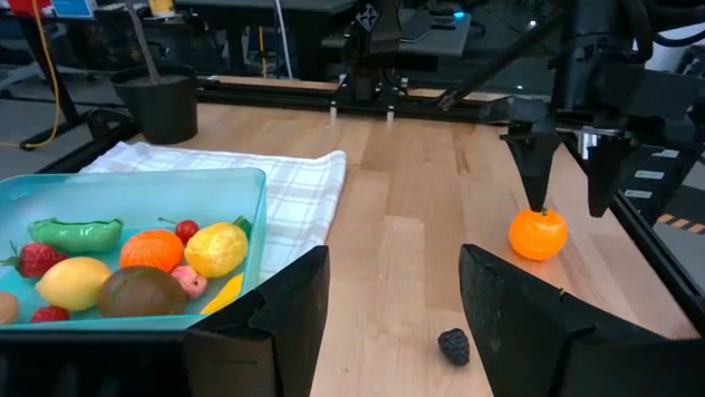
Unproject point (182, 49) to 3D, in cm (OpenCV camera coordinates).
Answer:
(-145.7, -127.6, 310.5)

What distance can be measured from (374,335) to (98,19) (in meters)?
2.212

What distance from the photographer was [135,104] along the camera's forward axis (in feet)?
1.741

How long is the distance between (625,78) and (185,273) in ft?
1.298

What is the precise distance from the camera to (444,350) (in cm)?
27.6

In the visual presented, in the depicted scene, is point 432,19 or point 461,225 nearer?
point 461,225

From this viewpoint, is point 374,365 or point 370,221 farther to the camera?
point 370,221

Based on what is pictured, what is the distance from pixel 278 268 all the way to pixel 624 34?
0.374 metres

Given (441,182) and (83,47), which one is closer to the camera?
(441,182)

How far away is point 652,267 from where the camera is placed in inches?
14.77

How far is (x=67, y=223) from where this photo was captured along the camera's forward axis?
357mm

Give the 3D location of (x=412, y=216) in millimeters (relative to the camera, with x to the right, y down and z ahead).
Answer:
(71, 22, 429)

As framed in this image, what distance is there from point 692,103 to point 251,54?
2.476 metres

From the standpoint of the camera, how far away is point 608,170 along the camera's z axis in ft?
1.144

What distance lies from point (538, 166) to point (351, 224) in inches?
7.90

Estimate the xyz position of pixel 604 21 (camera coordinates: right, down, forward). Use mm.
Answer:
(217, -152, 307)

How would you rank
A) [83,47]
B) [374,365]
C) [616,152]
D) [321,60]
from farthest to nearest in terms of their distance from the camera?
[83,47], [321,60], [616,152], [374,365]

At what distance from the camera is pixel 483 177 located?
50.6 cm

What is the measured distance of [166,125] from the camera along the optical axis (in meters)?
0.557

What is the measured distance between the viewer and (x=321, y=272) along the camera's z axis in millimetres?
91

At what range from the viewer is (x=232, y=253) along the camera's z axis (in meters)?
0.321

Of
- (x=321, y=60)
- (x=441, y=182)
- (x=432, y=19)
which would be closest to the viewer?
(x=441, y=182)

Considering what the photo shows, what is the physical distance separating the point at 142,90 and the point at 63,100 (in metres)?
2.570
